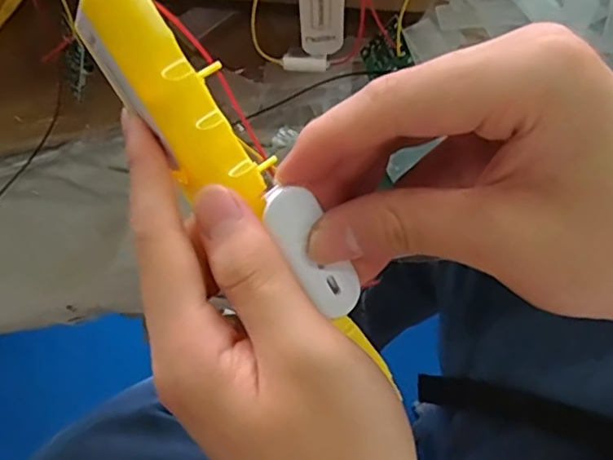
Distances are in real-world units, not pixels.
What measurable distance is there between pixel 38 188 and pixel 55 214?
0.057 feet

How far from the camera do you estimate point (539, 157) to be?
15.4 centimetres

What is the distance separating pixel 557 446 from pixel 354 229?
0.34 meters

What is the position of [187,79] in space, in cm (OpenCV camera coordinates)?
(-3.6, -4.5, 18.3)

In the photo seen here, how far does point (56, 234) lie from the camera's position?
12.71 inches

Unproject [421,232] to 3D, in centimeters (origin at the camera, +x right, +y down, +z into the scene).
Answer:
(3.3, 0.1, 17.6)

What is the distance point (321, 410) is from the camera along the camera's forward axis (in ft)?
0.53

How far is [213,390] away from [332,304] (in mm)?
51

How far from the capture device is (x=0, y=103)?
13.14 inches

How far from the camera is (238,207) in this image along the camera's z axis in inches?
7.16

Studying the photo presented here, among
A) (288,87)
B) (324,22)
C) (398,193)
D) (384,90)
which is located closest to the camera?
(384,90)

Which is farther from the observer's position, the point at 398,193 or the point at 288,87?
the point at 288,87

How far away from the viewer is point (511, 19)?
1.091 ft

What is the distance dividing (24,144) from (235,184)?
201 millimetres

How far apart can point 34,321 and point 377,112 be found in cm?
23.3

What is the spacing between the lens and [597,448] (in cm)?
42.2

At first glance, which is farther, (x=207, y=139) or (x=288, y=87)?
(x=288, y=87)

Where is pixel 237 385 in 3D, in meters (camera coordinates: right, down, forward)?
(-0.019, 0.042, 0.166)

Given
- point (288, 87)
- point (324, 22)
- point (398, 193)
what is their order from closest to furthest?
point (398, 193)
point (324, 22)
point (288, 87)

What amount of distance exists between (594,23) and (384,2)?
0.12 metres

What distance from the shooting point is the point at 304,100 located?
32.7 cm

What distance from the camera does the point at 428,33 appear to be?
332mm

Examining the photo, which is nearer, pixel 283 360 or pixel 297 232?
pixel 283 360
